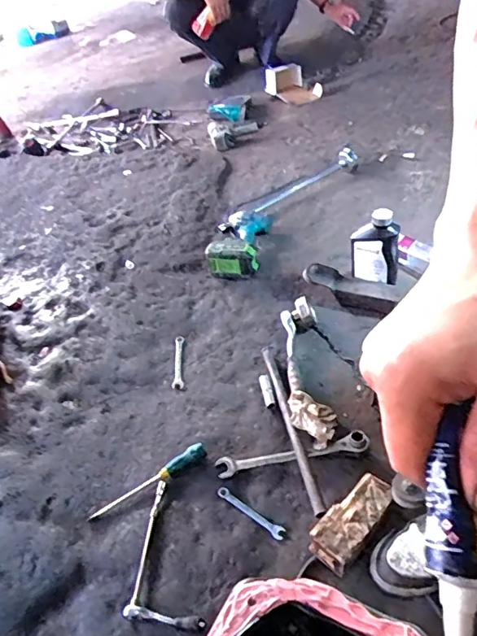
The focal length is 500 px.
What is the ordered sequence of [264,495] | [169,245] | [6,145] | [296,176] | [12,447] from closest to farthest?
1. [264,495]
2. [12,447]
3. [169,245]
4. [296,176]
5. [6,145]

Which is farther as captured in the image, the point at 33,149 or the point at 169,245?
the point at 33,149

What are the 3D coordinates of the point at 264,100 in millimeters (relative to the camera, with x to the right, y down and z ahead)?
(127, -1045, 2409)

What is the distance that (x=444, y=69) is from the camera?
7.452 feet

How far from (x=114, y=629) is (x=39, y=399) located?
1.674 feet

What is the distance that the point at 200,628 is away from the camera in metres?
0.72

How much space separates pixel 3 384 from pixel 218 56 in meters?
2.04

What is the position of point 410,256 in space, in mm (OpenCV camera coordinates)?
(449, -160, 1309)

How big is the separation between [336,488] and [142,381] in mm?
489

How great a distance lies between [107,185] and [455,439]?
71.88 inches

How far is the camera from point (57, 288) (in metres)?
1.41

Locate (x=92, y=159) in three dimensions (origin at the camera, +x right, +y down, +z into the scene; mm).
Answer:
(-591, -640, 2031)

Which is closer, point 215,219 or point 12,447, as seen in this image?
point 12,447

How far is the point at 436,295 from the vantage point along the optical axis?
9.58 inches

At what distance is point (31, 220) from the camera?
5.377 ft

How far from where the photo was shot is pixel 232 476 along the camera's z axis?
0.94 meters

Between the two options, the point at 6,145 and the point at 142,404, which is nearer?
the point at 142,404

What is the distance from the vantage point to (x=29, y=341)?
48.81 inches

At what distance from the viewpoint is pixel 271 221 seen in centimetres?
157.7

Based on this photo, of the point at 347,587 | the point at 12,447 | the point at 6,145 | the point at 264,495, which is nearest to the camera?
the point at 347,587

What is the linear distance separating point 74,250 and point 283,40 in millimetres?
1659

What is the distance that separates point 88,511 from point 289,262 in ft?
2.69

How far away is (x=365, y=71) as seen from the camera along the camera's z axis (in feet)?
7.90
